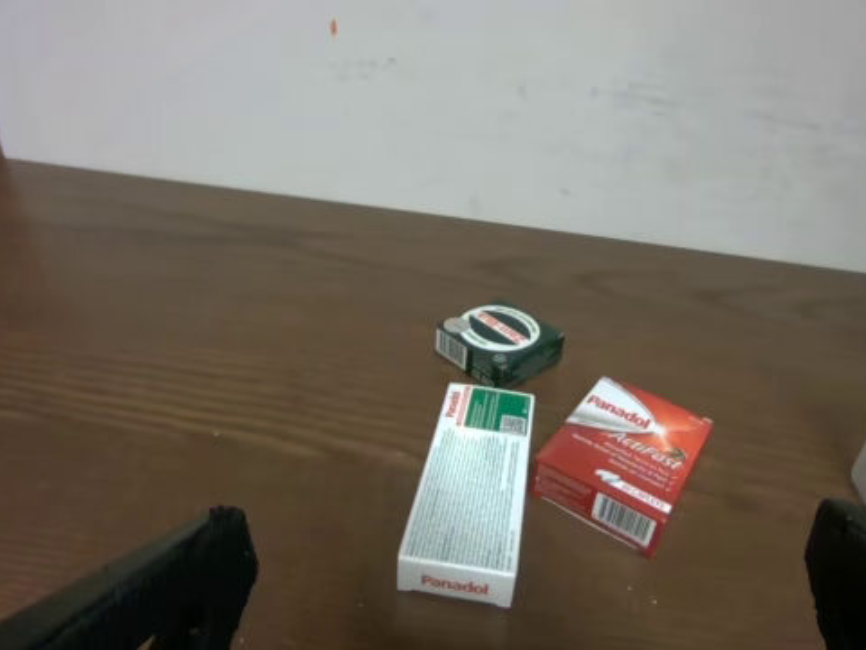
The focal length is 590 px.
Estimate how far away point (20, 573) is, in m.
0.24
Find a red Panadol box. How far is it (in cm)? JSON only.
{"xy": [617, 457], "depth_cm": 30.1}
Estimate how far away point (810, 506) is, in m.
0.33
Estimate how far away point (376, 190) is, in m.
0.60
